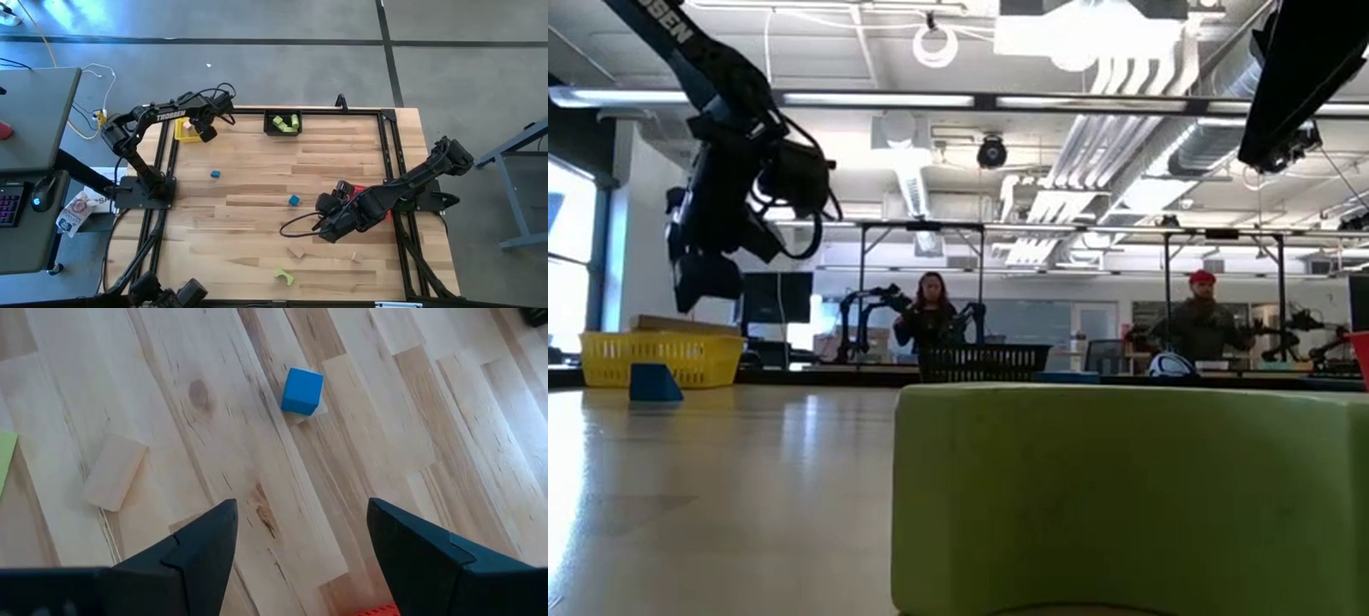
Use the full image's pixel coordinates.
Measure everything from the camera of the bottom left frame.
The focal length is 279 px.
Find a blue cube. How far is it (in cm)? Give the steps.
Location: (301, 391)
Opposite edges: (297, 413), (307, 370)
Apparent size = √((307 - 297)² + (413 - 370)²) = 44 px
Actual size ≈ 3.8 cm
Distance from the camera = focal length · actual size / apparent size = 279 · 3.8 / 44 = 24.1 cm
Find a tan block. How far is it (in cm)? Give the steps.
Location: (113, 472)
Opposite edges: (97, 506), (129, 439)
Apparent size = √((129 - 97)² + (506 - 439)²) = 74 px
Actual size ≈ 6.0 cm
Distance from the camera = focal length · actual size / apparent size = 279 · 6.0 / 74 = 22.6 cm
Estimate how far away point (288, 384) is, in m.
0.241
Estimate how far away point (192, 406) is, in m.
0.258
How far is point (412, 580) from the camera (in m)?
0.076
